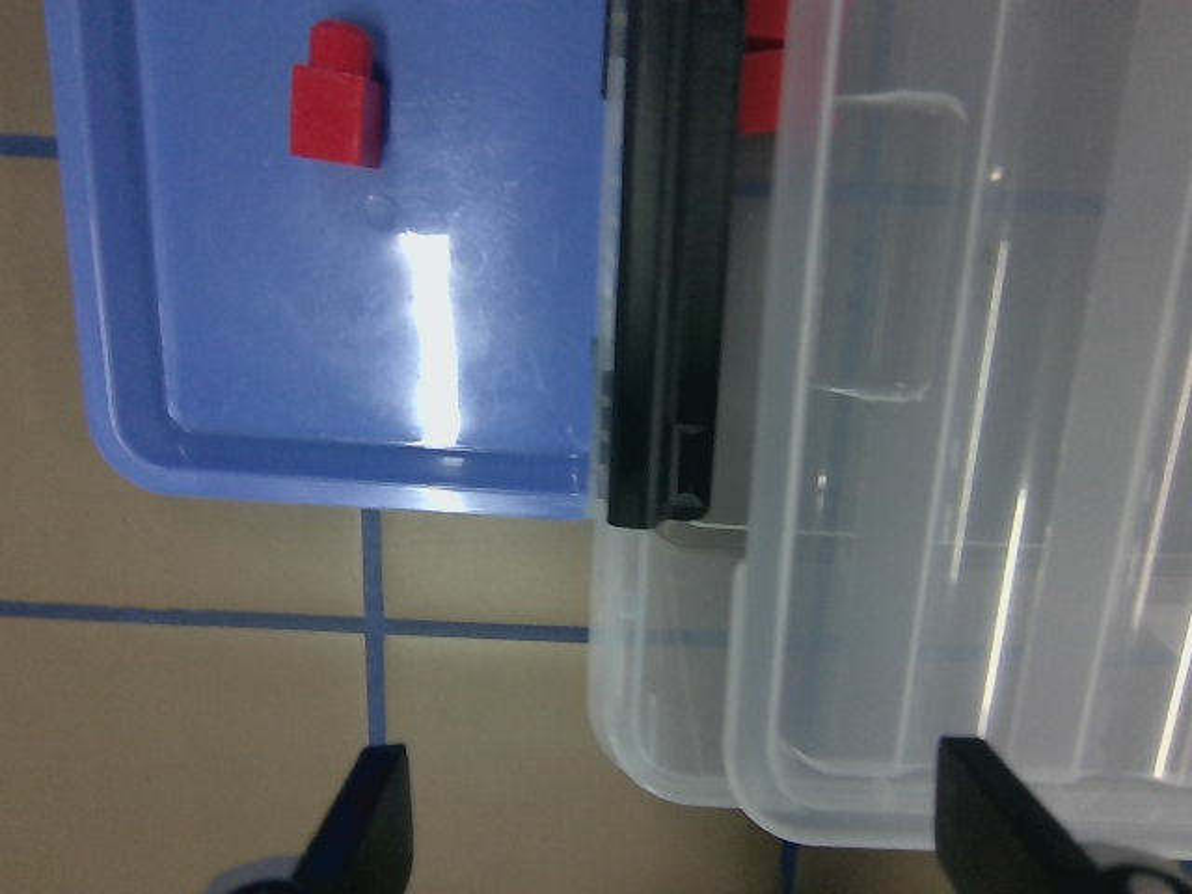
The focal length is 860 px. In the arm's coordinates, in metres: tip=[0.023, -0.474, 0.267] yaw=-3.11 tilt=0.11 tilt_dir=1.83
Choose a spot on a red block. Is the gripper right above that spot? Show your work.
Red block: pixel (338, 101)
Going straight down, the gripper lands at: (615, 444)
Offset right in the picture ≈ -0.114 m
Offset up in the picture ≈ 0.157 m
Picture right, in the arm's axes = (cos(yaw), sin(yaw)) = (cos(-3.11), sin(-3.11)) = (-1.000, -0.032)
Picture up, in the arm's axes = (-sin(yaw), cos(yaw)) = (0.032, -1.000)
Move = offset right × picture right + offset up × picture up = -0.114 × (-1.000, -0.032) + 0.157 × (0.032, -1.000) = (0.119, -0.153) m
Target = tip + move = (0.023, -0.474) + (0.119, -0.153) = (0.142, -0.627) m
Distance to move = √(0.119² + (-0.153)²) = 0.194 m
Lined up (within 0.02 m)? 0.194 ≥ 0.02, so no
